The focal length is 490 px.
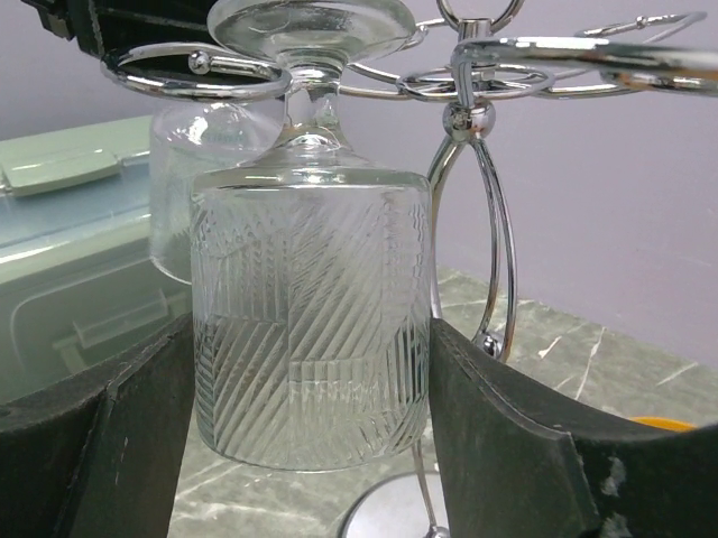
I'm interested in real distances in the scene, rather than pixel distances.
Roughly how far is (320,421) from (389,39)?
96 millimetres

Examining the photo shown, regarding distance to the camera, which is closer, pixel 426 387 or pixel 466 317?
pixel 426 387

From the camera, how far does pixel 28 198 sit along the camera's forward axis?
0.400 metres

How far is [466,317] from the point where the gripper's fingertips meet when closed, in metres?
0.471

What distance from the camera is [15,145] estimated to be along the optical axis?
0.456 m

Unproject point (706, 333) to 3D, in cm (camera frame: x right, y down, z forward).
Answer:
(35.5, 6.6, 51.4)

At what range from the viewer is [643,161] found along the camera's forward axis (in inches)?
19.60

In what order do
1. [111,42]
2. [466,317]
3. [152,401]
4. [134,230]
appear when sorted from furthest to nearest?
[466,317]
[134,230]
[111,42]
[152,401]

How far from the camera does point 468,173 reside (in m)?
0.635

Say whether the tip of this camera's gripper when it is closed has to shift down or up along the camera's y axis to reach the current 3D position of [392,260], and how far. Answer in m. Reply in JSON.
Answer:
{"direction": "up", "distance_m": 0.020}

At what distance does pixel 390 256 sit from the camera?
4.62 inches

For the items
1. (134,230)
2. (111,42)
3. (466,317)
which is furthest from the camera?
(466,317)

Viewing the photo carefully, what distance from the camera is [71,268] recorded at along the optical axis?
0.385 meters

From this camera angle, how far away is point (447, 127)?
0.181 meters

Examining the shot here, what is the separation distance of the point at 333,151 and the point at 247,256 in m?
0.034

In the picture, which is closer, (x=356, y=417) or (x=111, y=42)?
(x=356, y=417)

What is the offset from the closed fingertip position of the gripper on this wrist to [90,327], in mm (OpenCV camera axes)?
(-225, 34, 270)

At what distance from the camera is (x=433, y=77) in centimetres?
17.9

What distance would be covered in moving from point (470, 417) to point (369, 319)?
32mm

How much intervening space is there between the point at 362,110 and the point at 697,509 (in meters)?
0.719

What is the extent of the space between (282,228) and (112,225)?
0.368 m

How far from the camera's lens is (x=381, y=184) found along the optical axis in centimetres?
11.5

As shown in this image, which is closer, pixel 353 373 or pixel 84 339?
pixel 353 373

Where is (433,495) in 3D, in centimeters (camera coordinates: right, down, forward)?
(5.8, 17.9, 38.7)

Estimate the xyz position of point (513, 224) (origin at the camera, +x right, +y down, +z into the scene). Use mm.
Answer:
(191, -55, 616)

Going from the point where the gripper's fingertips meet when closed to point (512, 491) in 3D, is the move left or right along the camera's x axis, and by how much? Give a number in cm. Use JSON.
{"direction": "right", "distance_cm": 3.7}

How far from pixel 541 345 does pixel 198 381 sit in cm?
49.3
